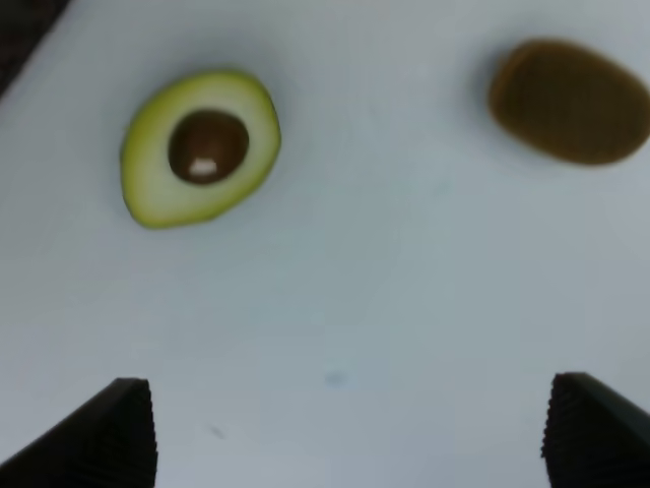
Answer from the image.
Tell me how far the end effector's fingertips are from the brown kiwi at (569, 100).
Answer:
23.0 centimeters
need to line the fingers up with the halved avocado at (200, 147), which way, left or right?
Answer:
left
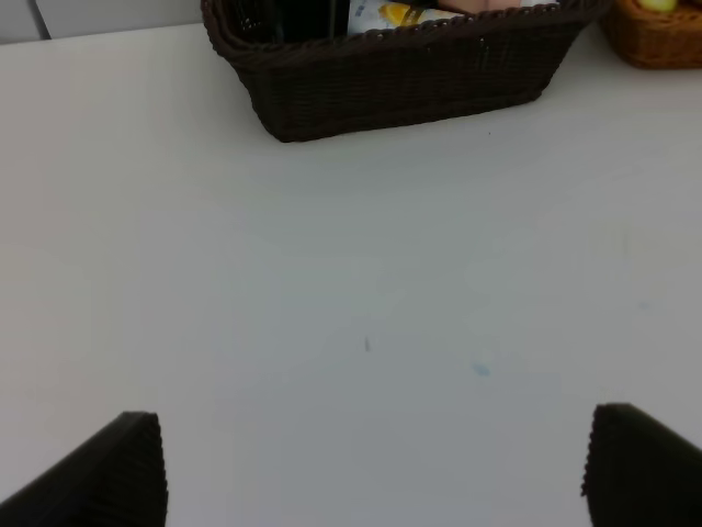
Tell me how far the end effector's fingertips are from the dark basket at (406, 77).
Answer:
41.8 centimeters
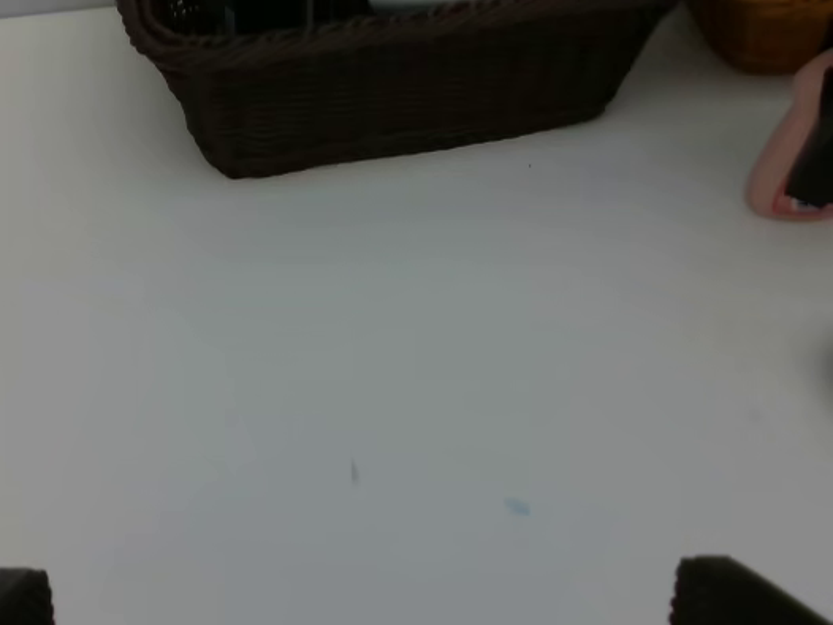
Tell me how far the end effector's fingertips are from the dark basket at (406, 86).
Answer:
41.7 centimeters
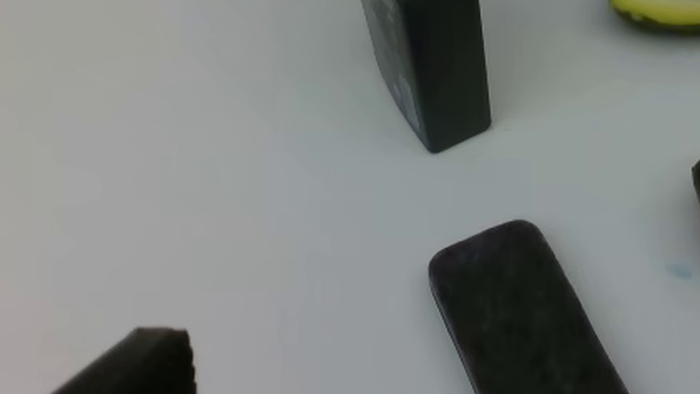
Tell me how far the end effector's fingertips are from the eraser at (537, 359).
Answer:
27.1 centimeters
